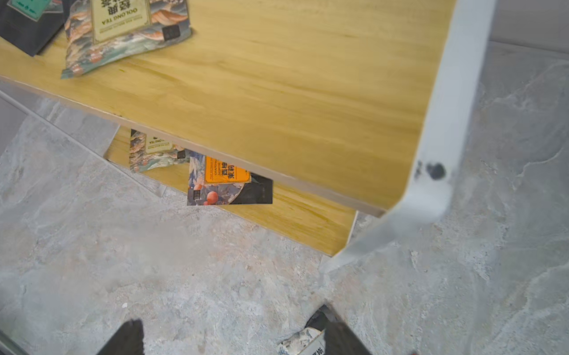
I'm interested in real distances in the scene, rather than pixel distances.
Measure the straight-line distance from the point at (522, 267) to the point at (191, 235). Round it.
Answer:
44 cm
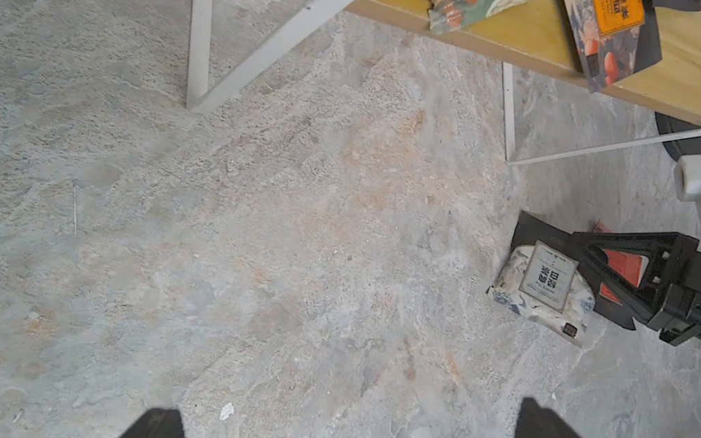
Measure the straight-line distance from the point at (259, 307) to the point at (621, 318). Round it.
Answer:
39 cm
